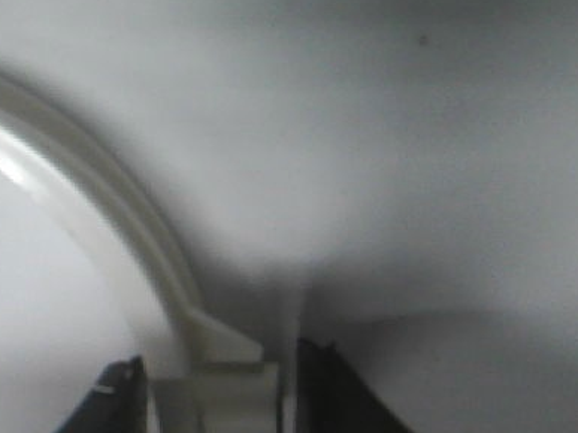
Question: Tell me how far into the scene the point at x=76, y=39 sits, measured from the camera. (in cm)
Answer: 11.6 centimeters

Question: What's the camera depth reading for the point at x=493, y=226 in cm?
Answer: 12.1 centimeters

Question: Is the point at x=54, y=81 less than 20 centimeters from the camera? Return a boolean.
Answer: true

Question: Estimate the distance between the camera and the point at x=215, y=339. (in cm)
Answer: 11.4 centimeters

Question: Has the point at x=460, y=381 got more than 30 centimeters of space between it and the camera? Return a boolean.
Answer: false

Question: I'd like the distance from the camera to the point at x=533, y=17. (in cm)
Answer: 11.3 centimeters

Question: Where along the depth axis is the point at x=390, y=47, counting from the camera in cm?
Answer: 11.5 centimeters

